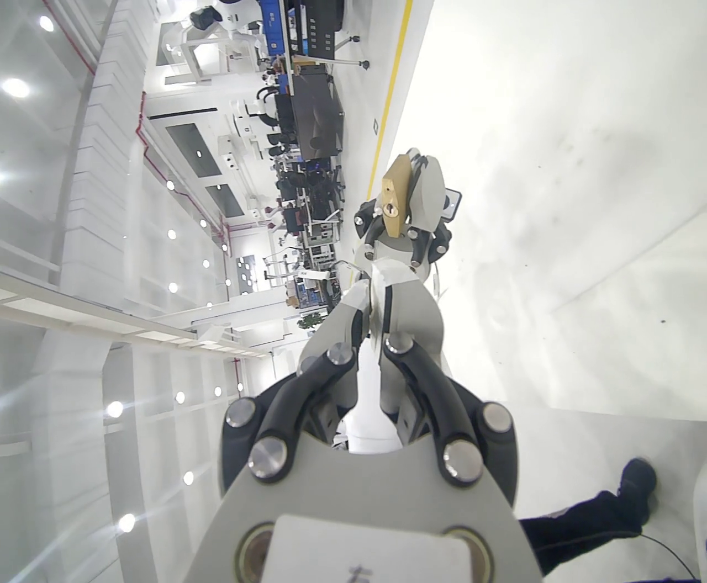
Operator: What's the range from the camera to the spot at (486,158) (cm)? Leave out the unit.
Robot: 35.7
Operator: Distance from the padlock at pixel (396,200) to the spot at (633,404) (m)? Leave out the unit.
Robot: 0.311
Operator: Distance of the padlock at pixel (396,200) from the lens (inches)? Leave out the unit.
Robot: 6.7
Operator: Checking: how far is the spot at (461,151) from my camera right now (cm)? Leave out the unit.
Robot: 40.2
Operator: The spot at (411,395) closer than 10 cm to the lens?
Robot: yes
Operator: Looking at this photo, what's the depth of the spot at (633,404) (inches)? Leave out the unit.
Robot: 9.7
